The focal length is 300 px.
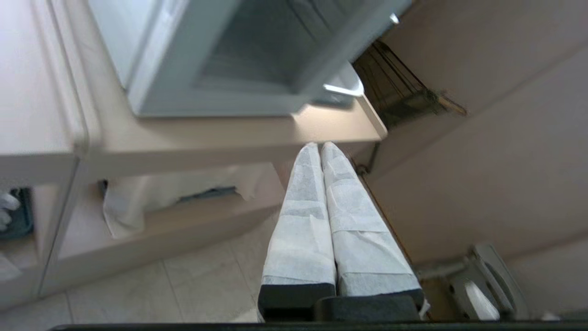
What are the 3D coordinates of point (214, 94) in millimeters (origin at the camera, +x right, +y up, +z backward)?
(-134, 122, -492)

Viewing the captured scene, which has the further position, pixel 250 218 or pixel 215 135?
pixel 250 218

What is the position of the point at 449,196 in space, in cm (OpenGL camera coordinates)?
(100.7, -17.7, -194.2)

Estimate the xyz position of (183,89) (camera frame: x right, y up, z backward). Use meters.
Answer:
(-0.165, 0.118, -0.441)

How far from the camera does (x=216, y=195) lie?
1065 mm

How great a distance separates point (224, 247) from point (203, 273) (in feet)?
0.545

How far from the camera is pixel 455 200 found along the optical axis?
1921 mm

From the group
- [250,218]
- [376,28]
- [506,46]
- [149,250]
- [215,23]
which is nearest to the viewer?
[215,23]

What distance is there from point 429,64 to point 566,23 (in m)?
0.677

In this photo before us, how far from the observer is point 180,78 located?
41.7 centimetres

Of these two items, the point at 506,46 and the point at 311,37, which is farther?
the point at 506,46

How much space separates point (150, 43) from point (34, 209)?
492mm

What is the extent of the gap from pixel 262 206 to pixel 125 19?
88.2 cm

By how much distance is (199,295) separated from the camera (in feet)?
4.238

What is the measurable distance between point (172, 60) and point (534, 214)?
1.969 metres

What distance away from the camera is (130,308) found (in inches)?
43.42

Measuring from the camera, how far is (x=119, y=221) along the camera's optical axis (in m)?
0.819

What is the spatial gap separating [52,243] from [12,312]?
21.54 inches

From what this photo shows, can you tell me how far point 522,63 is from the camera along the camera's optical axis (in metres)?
1.627

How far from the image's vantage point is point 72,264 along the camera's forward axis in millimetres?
784

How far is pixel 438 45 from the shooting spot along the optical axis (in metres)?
1.929

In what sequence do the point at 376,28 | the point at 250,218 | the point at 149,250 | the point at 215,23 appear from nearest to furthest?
the point at 215,23 < the point at 376,28 < the point at 149,250 < the point at 250,218

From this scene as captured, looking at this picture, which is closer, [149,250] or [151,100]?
[151,100]
